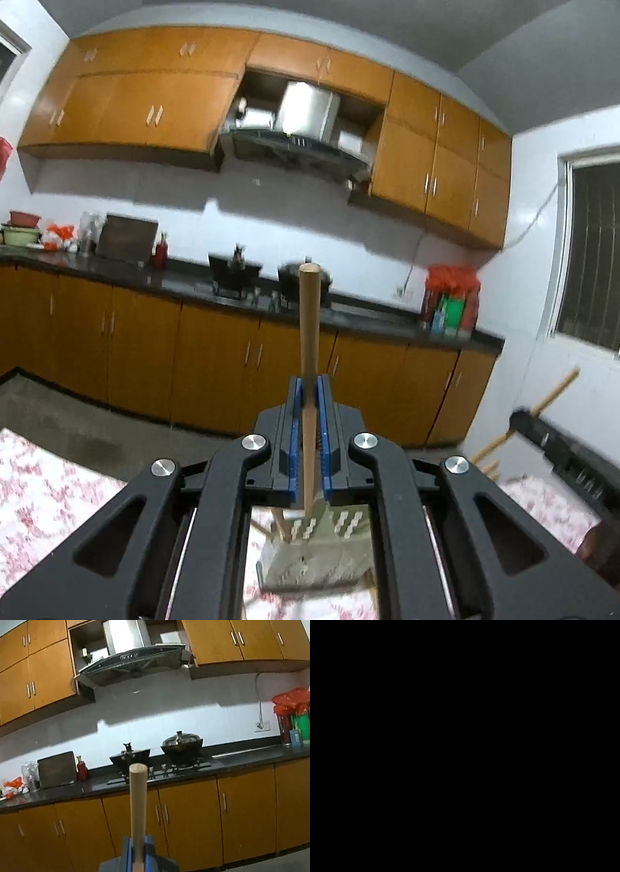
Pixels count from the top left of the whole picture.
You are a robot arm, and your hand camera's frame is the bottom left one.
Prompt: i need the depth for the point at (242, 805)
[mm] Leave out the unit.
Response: 1322

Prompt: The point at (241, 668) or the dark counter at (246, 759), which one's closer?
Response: dark counter at (246, 759)

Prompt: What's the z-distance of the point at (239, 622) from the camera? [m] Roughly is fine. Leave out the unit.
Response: 1.49

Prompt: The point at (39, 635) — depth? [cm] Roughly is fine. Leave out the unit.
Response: 161

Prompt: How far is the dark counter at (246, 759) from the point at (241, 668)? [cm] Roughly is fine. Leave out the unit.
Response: 82

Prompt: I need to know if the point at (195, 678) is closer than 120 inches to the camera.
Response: Yes

